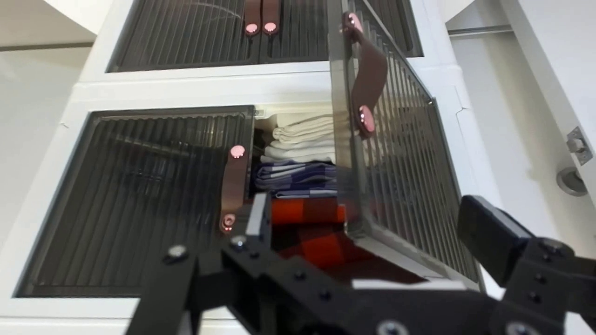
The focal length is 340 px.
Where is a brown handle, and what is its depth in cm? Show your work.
Location: (236, 165)
Edges: (222, 187), (244, 190)
Span in pixels = √((244 − 222)² + (190 − 187)²) = 22 px
Actual span ≈ 2.1 cm
Depth = focal length × actual span ÷ span in pixels = 340 × 2.1 ÷ 22 = 32.5 cm
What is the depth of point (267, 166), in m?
0.418
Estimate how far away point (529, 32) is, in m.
0.637
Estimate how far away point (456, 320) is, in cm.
8.6
